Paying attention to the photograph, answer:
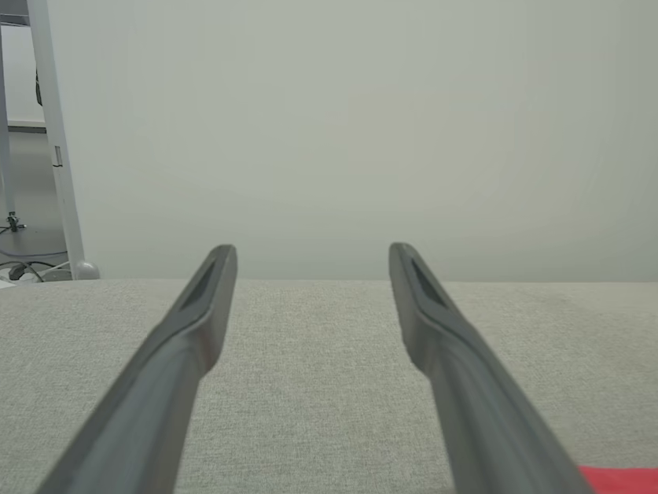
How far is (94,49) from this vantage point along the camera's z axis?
0.446 metres

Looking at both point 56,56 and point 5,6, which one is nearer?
point 56,56

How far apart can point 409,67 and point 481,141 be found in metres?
0.163

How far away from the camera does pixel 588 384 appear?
0.339 meters

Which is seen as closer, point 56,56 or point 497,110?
point 56,56

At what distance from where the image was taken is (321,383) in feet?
0.995

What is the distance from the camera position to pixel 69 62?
44.6cm

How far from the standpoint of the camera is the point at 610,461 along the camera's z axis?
27.2 centimetres

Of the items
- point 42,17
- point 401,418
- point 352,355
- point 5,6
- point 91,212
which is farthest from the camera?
point 5,6

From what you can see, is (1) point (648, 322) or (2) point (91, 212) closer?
(1) point (648, 322)

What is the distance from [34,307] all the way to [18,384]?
0.113m

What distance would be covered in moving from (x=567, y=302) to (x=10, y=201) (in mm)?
1553

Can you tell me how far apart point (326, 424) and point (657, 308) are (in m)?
0.457

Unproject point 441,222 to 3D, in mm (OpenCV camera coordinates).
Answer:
(184, -41, 645)

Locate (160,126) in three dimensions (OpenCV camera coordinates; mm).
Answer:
(-230, -166, 501)

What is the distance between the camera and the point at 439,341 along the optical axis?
0.083m

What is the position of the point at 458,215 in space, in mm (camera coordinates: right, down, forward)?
(212, -53, 645)

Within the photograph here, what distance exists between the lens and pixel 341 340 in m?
0.354

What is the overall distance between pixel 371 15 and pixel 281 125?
185 mm

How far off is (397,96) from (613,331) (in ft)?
1.263

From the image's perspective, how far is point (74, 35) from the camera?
1.429ft

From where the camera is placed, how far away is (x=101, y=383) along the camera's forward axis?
0.277 metres

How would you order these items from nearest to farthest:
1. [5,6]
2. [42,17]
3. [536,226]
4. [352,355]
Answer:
1. [352,355]
2. [42,17]
3. [536,226]
4. [5,6]
